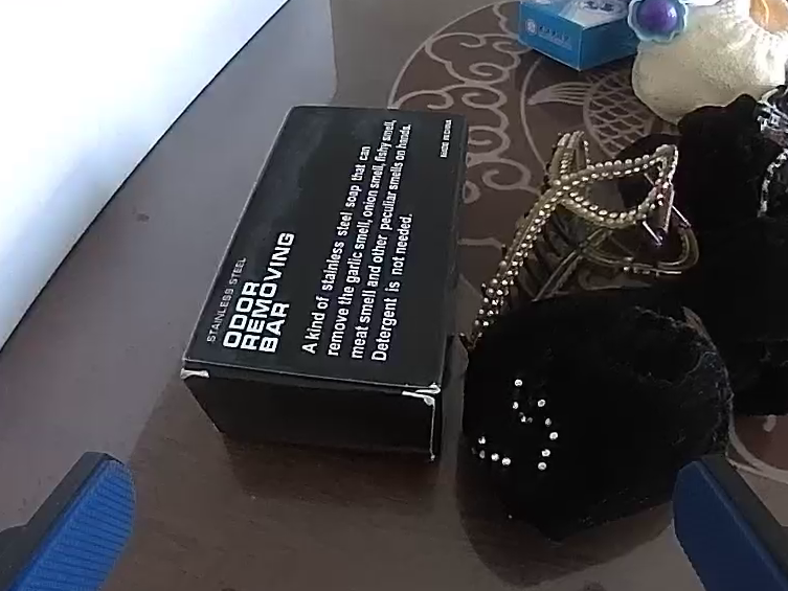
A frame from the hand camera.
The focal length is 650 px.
(1) one word, left or right: which side of the blue box at x=568, y=26 is the black box at x=336, y=275 on in the picture? Answer in JSON.
Solution: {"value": "left"}
(2) Suppose the black box at x=336, y=275 doesn't move. Would the blue box at x=568, y=26 have to travel farther from the camera or closer to the camera to reach it? Answer in JSON.
Solution: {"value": "closer"}
(3) Which vertical direction in the image is the blue box at x=568, y=26 from the black box at x=336, y=275? Answer up or down. Answer in JSON.
Solution: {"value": "up"}
(4) Is the black box at x=336, y=275 thinner than 3 cm across? Answer in JSON.
Solution: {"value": false}
